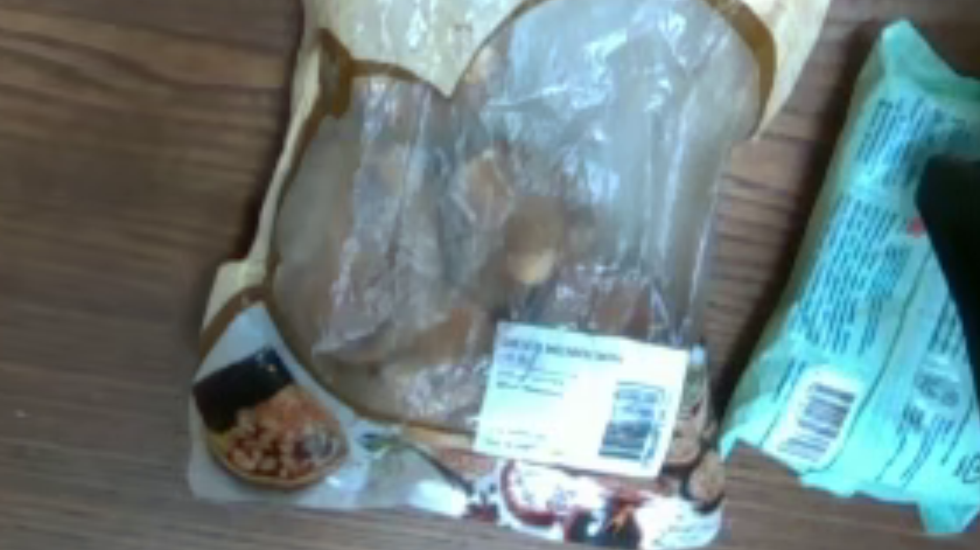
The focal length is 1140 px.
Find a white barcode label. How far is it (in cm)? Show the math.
Location: (806, 439)
Opposite edges: (790, 463), (842, 380)
Apparent size = √((842 − 790)² + (463 − 380)²) = 98 px
Physical size ≈ 2.7 cm
Distance from the camera = focal length × physical size / apparent size = 1140 × 2.7 / 98 = 31.4 cm
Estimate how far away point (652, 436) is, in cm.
29.5
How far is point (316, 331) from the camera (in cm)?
29.1
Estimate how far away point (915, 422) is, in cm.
30.4
